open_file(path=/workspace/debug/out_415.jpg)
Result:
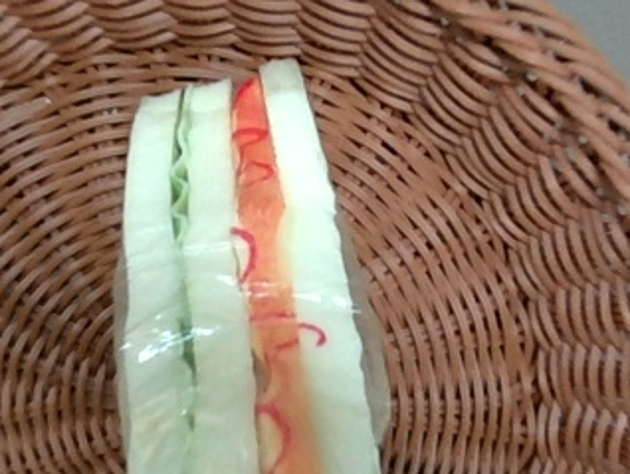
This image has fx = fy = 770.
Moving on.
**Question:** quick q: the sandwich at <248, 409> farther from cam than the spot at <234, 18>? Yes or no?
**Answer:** no

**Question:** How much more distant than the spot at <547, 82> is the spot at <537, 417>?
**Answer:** I'd say 4.9 cm.

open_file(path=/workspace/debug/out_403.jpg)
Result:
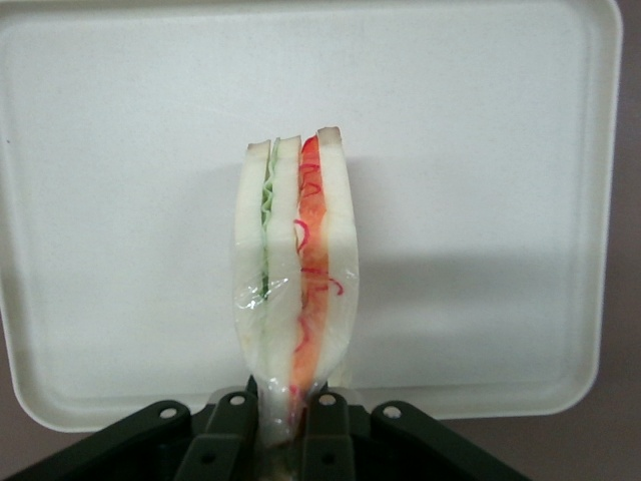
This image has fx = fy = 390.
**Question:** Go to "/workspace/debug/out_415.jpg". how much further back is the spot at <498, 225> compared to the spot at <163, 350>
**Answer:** The spot at <498, 225> is 9.1 cm farther back.

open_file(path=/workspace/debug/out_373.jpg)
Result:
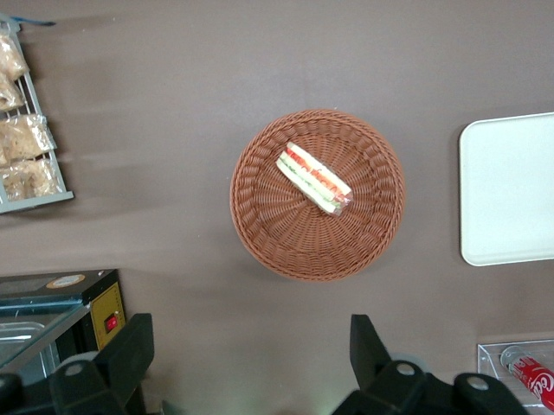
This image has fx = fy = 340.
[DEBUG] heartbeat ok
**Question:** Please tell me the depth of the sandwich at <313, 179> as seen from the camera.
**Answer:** Looks like 51.5 cm.

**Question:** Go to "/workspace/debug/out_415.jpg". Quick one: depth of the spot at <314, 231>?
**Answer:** Estimated at 16.3 cm.

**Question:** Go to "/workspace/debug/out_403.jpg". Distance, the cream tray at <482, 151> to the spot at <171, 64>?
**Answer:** That's roughly 19.7 cm.

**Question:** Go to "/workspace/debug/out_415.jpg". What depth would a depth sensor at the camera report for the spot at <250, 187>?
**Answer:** Estimated at 17.1 cm.

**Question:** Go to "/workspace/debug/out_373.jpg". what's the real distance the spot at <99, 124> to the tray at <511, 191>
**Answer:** Best guess: 75.6 cm.

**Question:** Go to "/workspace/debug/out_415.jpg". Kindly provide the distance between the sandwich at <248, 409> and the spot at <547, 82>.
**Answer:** Looks like 11.4 cm.

